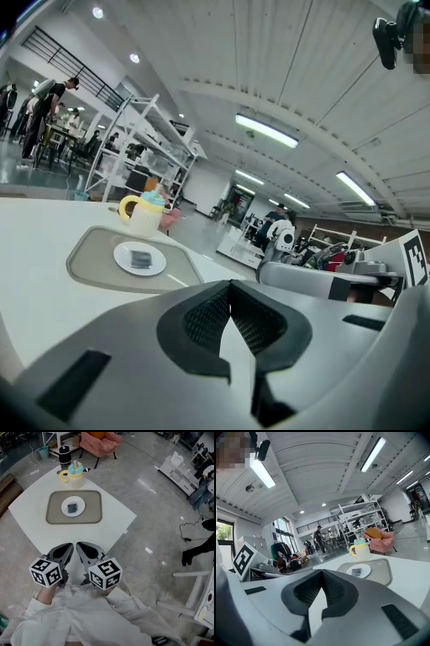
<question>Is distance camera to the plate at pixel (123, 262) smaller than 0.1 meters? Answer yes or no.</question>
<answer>no</answer>
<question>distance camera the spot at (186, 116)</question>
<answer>2.86 meters</answer>
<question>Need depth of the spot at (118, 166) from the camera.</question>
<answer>1.66 meters</answer>
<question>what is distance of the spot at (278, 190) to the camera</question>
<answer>4.27 meters</answer>
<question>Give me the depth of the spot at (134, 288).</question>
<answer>0.27 meters</answer>
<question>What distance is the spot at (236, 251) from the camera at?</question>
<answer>2.87 meters</answer>
